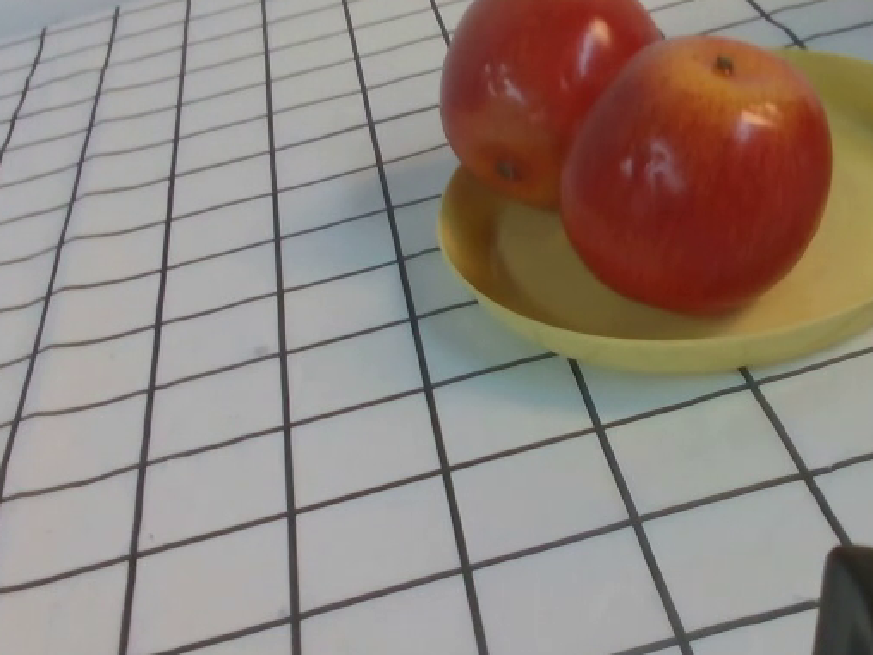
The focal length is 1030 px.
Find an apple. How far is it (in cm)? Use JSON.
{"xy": [695, 184], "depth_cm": 28.8}
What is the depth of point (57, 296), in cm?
42.8
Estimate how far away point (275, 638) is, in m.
0.279
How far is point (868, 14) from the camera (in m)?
0.463
